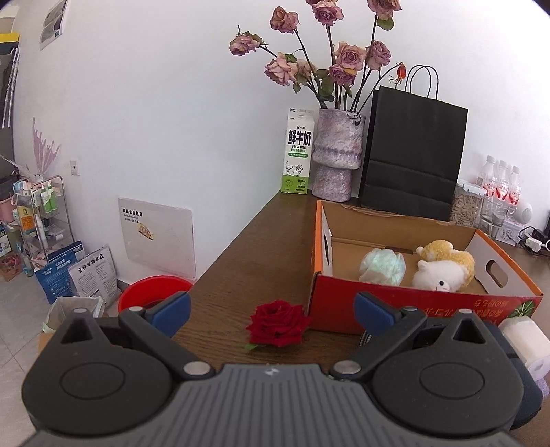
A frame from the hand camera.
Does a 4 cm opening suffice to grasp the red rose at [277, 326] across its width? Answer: No.
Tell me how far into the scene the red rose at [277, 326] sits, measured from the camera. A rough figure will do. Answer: 22 cm.
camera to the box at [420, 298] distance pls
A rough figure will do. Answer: 21 cm.
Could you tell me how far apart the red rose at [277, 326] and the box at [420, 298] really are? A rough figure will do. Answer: 14 cm.
